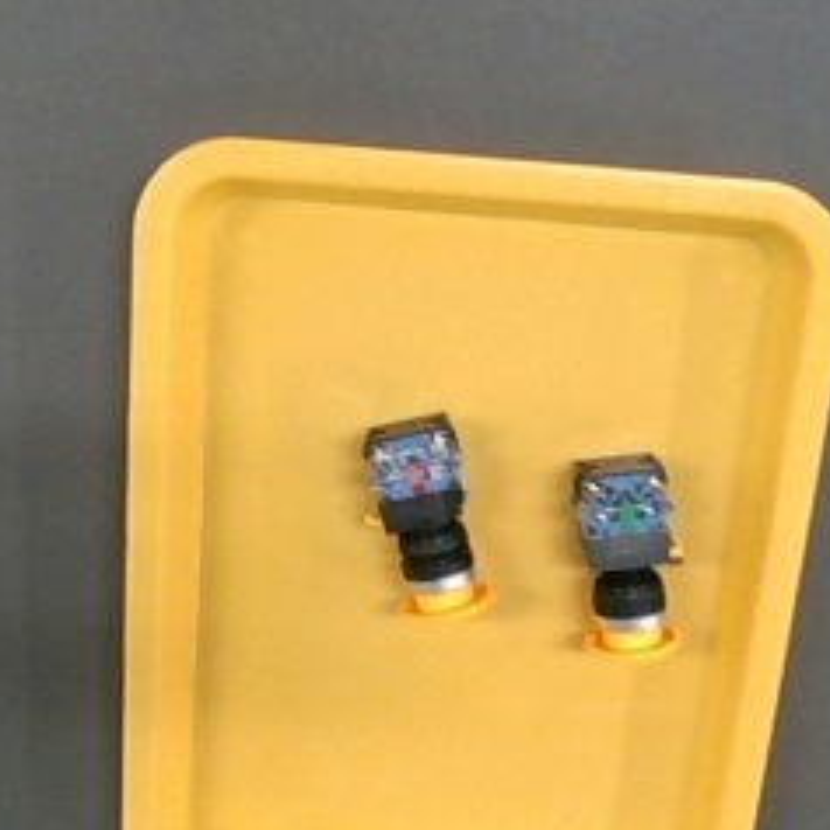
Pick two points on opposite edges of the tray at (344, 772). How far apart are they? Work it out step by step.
True span ≈ 26.3 cm
Edges: (126, 525), (796, 580)
Span in pixels = sqrt((796 - 126)^2 + (580 - 525)^2) = 672 px
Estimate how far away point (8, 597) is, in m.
0.576
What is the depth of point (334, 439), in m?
0.547
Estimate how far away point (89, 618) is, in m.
0.577
